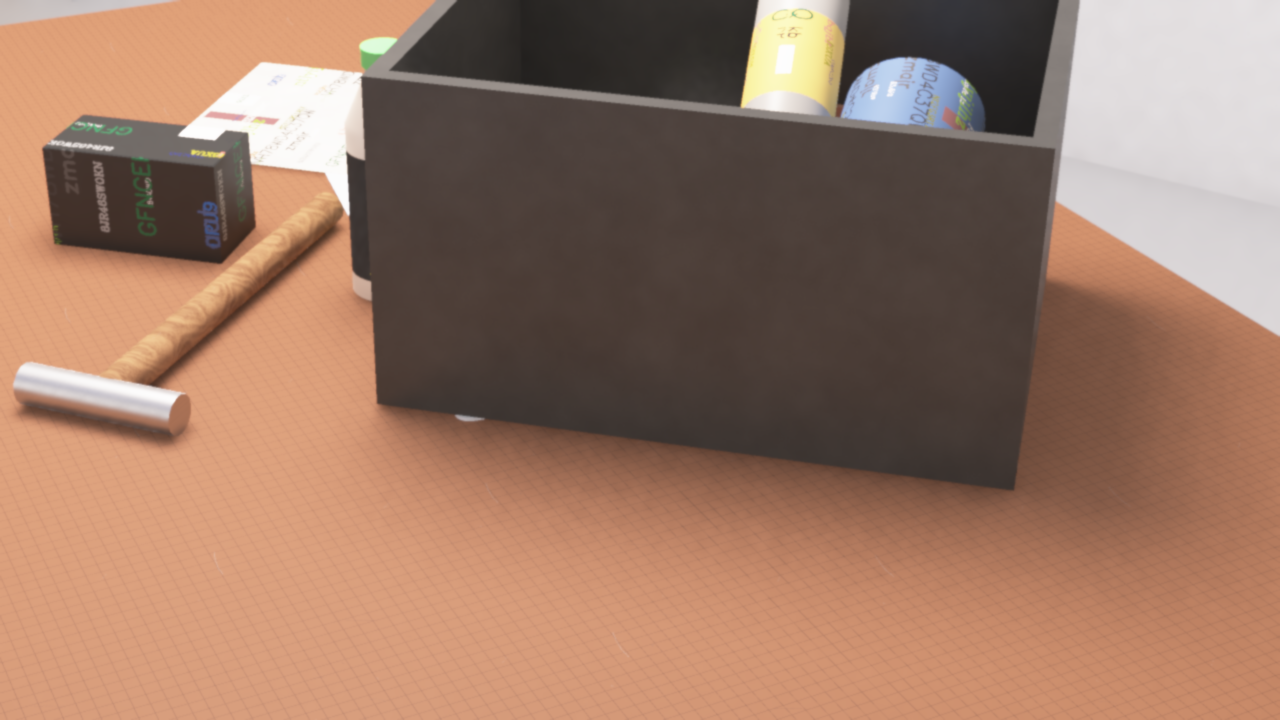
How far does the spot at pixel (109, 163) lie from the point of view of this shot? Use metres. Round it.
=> about 1.5 m
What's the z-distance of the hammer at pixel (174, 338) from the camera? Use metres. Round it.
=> about 1.4 m
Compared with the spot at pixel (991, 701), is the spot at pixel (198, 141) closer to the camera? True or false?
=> false
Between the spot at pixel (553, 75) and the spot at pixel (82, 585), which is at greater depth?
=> the spot at pixel (553, 75)
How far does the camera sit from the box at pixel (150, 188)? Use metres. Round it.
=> about 1.5 m
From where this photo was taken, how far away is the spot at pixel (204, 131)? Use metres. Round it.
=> about 1.5 m
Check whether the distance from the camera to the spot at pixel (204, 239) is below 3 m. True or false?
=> true
